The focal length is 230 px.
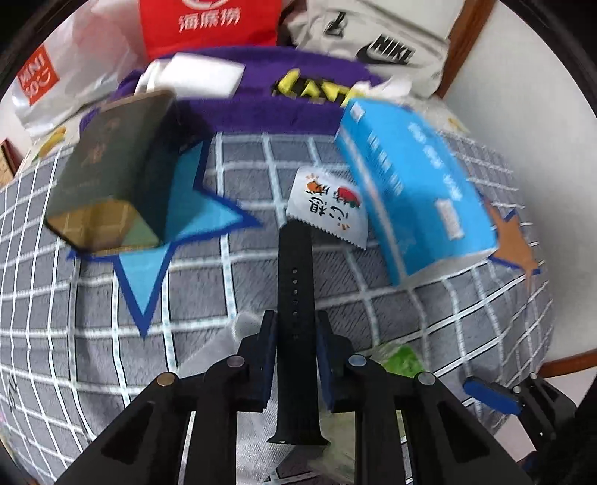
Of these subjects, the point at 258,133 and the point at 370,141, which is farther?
the point at 258,133

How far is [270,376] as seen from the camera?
82 millimetres

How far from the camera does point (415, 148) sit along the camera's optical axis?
5.44 inches

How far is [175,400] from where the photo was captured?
2.38 inches

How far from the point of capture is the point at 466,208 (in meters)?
0.12

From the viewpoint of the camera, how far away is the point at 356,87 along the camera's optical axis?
0.760 ft

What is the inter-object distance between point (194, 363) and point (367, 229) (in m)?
0.15

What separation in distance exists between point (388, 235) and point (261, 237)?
0.09 metres

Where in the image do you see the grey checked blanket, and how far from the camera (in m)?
(231,291), 0.136 m

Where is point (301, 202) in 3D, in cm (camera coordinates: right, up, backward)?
(0.5, 4.1, -16.2)

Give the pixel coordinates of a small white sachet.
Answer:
(328, 205)

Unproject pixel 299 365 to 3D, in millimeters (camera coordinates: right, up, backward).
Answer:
(2, -53, -107)

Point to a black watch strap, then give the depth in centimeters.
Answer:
(296, 282), 13.2 centimeters

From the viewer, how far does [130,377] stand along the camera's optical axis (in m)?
0.10

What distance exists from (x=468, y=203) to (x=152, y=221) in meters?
0.21

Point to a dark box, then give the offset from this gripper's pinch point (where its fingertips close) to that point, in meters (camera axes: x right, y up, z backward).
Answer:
(112, 171), offset (-0.099, 0.083, 0.042)

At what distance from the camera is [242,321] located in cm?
13.0

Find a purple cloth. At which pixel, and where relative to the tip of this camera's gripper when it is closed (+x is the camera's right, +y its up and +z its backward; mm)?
(262, 96), offset (-28, 176, -31)

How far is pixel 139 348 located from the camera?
0.11m

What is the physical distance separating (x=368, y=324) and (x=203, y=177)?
165 millimetres

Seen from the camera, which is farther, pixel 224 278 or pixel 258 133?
pixel 258 133

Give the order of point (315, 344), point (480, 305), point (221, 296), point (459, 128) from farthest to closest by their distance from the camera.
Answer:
point (459, 128) > point (480, 305) > point (221, 296) > point (315, 344)
